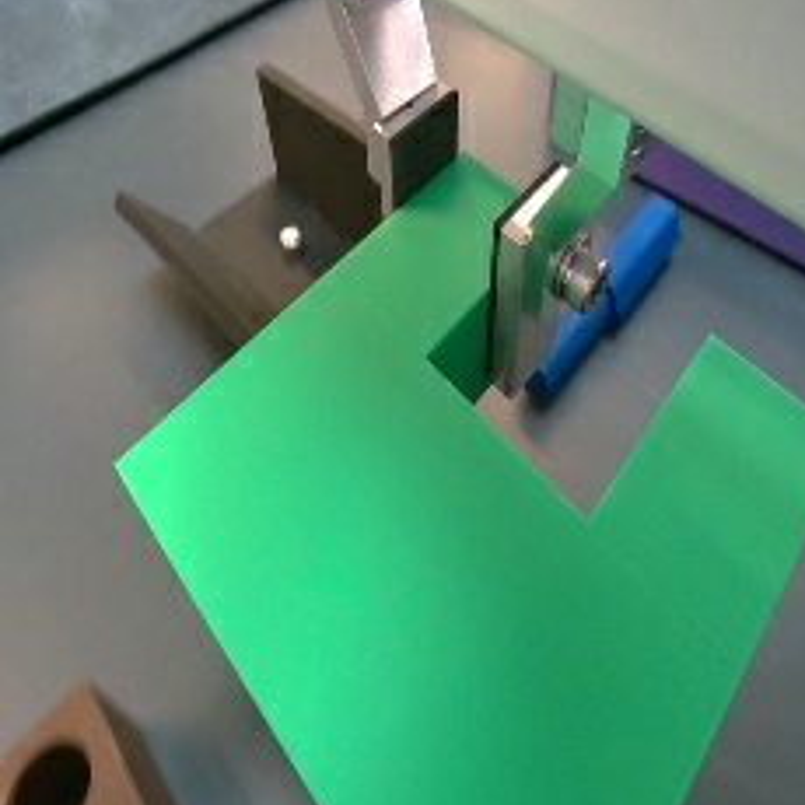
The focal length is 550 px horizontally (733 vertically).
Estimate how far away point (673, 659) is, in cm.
9.2
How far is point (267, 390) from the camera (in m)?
0.119
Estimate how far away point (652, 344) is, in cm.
23.4
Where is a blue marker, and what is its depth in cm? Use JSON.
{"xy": [645, 243], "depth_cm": 23.5}
